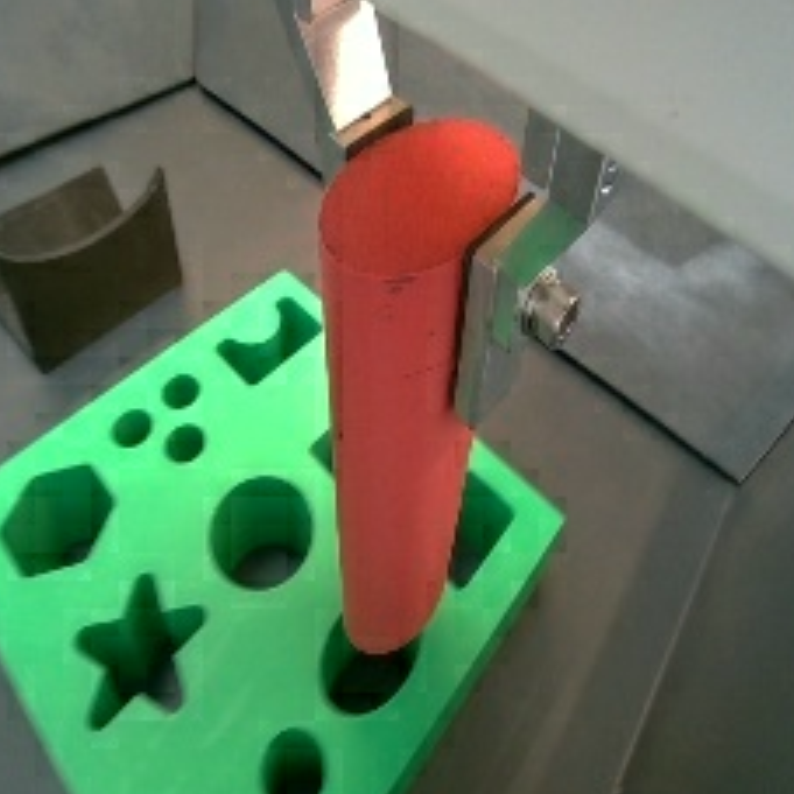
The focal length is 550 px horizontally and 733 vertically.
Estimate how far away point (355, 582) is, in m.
0.186
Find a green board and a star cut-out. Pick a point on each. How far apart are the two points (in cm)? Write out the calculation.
Green board: pixel (155, 578), depth ~ 25.9 cm
Star cut-out: pixel (134, 652), depth ~ 26.4 cm
Offset in the image plane ~ 3.1 cm
Depth offset = 26.4 - 25.9 = 0.5 cm
Straight-line distance = sqrt(offset in the image plane**2 + depth offset**2) = sqrt(3.1**2 + 0.5**2) = 3.1 cm
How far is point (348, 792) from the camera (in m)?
0.219
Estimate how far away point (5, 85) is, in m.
0.514
